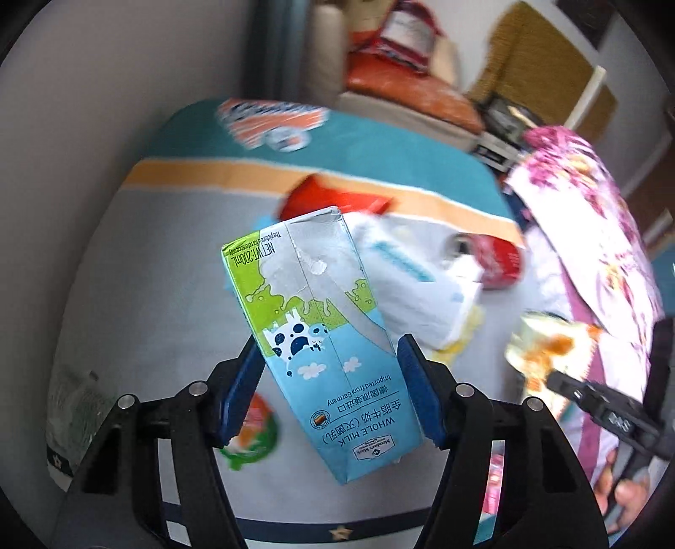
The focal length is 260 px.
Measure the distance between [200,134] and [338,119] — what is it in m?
0.218

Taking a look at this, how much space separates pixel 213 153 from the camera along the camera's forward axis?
28.6 cm

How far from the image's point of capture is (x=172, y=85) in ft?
1.107

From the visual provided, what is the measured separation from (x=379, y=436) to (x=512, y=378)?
240 millimetres

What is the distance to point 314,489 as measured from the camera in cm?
15.0

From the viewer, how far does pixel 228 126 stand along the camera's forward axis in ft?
1.034

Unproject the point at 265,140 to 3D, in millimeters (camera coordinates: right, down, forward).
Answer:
(-88, -182, 313)

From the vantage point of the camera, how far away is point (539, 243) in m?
0.560

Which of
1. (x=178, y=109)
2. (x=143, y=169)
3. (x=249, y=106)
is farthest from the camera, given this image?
(x=178, y=109)

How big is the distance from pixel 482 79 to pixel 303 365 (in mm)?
1750

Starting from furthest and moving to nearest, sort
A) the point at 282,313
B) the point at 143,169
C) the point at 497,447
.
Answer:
the point at 143,169
the point at 497,447
the point at 282,313

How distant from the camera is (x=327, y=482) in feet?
0.509

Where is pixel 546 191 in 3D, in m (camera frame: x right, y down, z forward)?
(0.626, -0.239, 0.525)

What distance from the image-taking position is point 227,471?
144 mm

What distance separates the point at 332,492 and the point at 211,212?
28.5 centimetres

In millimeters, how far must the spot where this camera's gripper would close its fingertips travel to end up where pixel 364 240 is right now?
85

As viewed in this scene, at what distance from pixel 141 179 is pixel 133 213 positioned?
2.31 inches

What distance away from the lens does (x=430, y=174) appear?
0.357m

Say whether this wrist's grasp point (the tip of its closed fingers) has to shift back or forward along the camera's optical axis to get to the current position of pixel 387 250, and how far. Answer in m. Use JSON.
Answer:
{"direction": "forward", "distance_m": 0.060}

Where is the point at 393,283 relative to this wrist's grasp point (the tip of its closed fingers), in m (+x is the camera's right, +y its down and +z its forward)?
(0.049, -0.028, 0.063)

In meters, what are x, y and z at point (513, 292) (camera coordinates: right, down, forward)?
(0.248, 0.025, 0.287)

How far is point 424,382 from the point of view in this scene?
0.081 meters

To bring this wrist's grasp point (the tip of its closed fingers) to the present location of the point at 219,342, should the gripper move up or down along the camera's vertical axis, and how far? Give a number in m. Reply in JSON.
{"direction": "down", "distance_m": 0.021}

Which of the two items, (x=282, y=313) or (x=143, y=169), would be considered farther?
(x=143, y=169)

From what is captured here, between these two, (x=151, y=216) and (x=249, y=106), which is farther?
(x=249, y=106)

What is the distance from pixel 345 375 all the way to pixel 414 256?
0.434 ft
